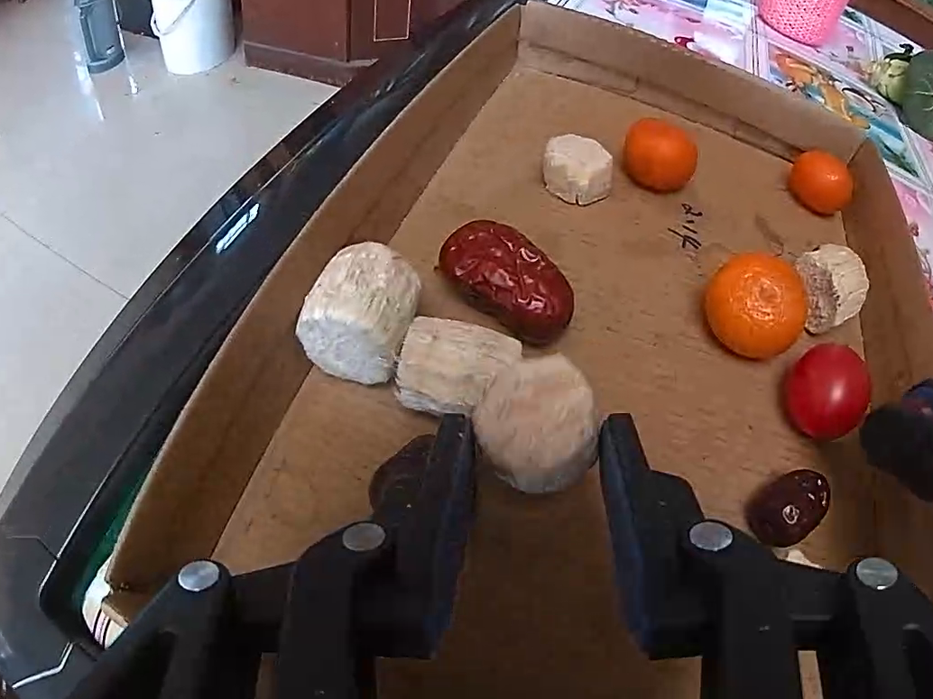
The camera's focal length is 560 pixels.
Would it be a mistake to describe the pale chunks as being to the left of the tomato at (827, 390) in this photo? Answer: no
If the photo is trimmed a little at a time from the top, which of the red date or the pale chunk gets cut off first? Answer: the red date
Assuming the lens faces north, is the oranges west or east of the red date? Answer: east
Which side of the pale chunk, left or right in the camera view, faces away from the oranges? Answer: left
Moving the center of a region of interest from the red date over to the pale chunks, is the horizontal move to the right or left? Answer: left
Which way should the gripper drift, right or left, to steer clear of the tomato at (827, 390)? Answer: left
